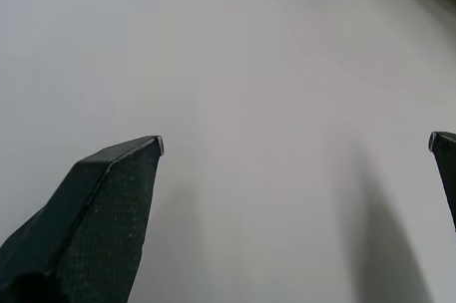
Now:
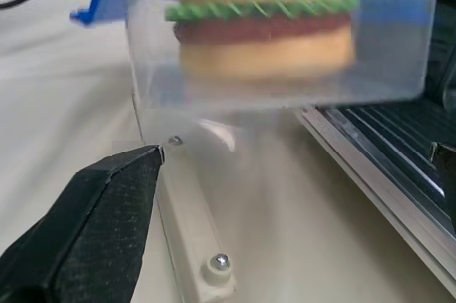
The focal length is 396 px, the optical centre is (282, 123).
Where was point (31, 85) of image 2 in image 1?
out of view
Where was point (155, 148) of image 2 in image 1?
on the gripper
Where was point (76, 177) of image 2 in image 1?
on the gripper
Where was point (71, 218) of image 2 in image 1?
on the gripper
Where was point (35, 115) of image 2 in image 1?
out of view
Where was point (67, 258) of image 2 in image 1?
on the gripper
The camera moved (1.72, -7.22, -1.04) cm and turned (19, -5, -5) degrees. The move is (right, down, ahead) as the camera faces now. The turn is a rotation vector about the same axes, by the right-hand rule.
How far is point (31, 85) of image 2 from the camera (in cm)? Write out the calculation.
Match in image 1: out of view, so can't triangulate
Estimated depth ~ 34.8 cm
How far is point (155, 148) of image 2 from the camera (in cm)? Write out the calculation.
Match in image 1: it moves with the camera, so can't triangulate
Estimated depth ~ 9.6 cm
